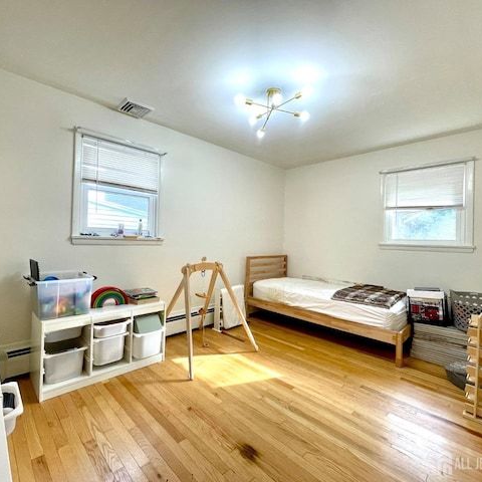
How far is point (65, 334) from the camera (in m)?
2.222
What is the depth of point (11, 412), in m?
1.109
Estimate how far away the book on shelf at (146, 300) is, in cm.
249.2
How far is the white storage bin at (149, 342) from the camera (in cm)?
236.7
